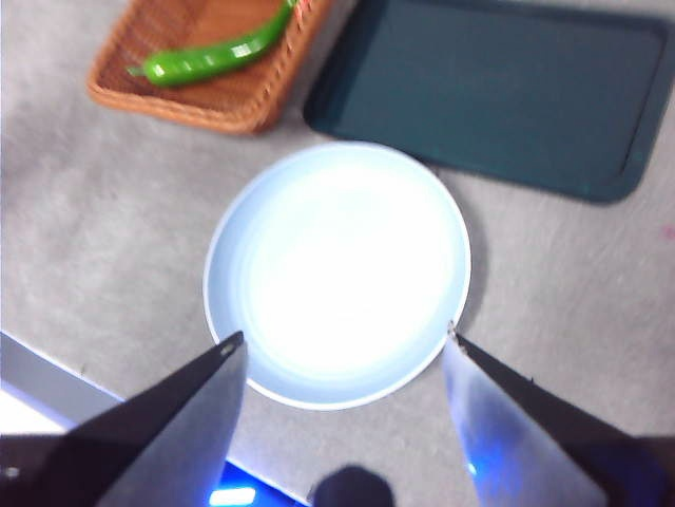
<question>For someone being photographed and looking back at this camera, is the dark green tray at x=496, y=94 on their right or left?
[A] left
[B] right</question>
<answer>A</answer>
<question>If the robot kept only the left half of the image, would the part of the dark green tray at x=496, y=94 still be visible?
[A] no
[B] yes</question>
<answer>A</answer>
